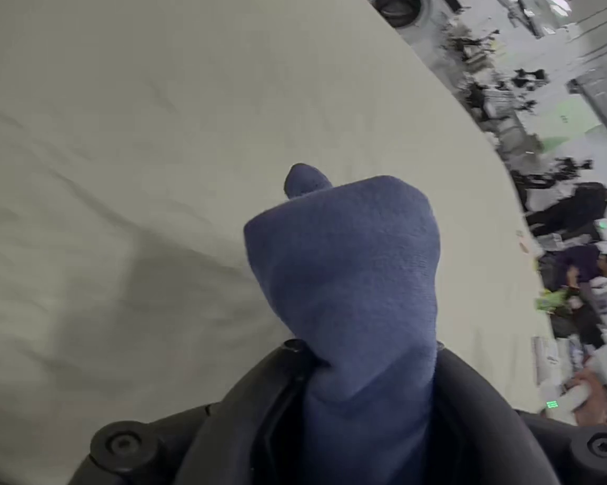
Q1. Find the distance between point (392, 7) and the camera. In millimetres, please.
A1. About 1556 millimetres.

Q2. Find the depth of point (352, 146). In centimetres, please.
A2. It's about 53.9 centimetres away.

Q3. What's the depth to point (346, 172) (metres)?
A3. Point (346, 172) sits about 0.505 metres away.

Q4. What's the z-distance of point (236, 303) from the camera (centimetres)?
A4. Close to 32.3 centimetres.

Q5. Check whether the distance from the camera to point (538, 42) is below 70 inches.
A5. nope

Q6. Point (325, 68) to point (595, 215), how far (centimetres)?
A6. Approximately 346.4 centimetres.

